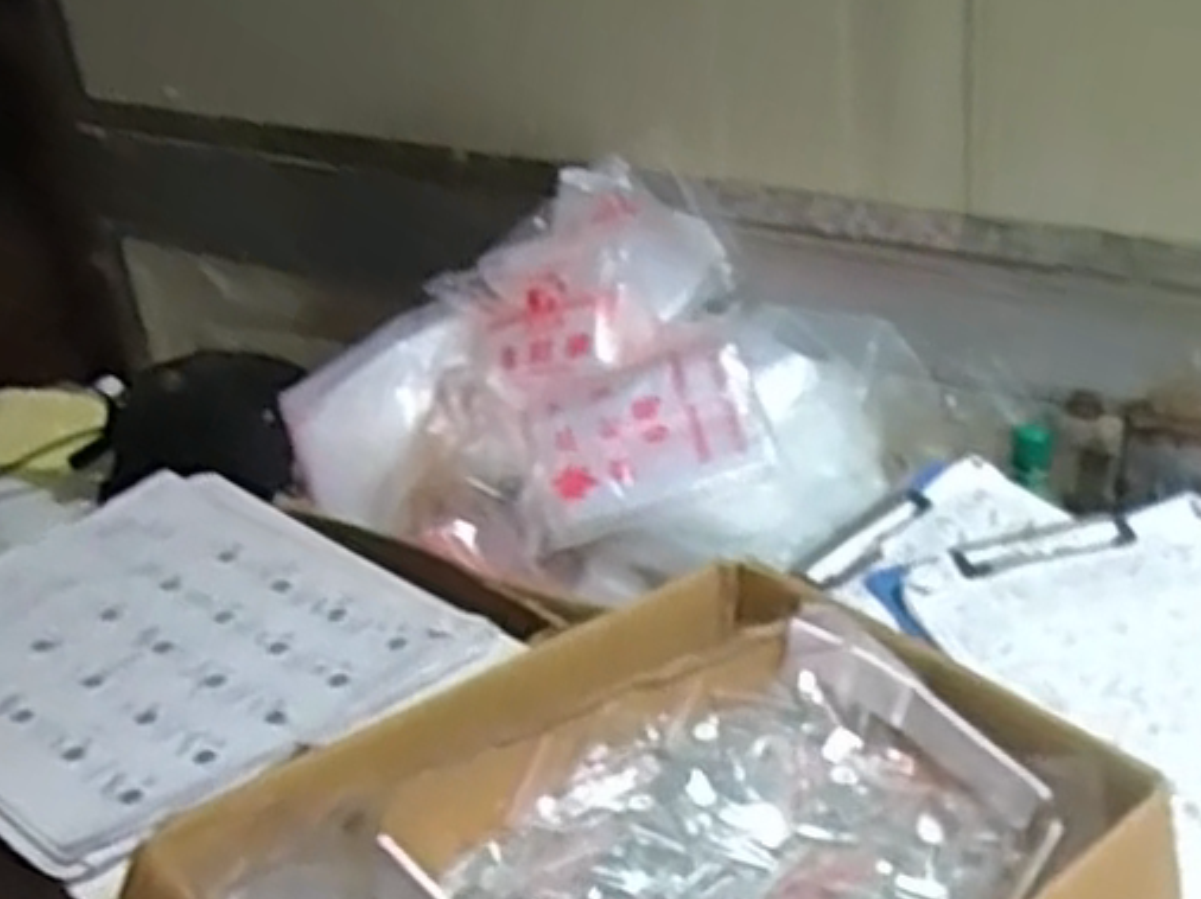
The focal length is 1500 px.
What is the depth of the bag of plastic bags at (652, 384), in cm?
90.8
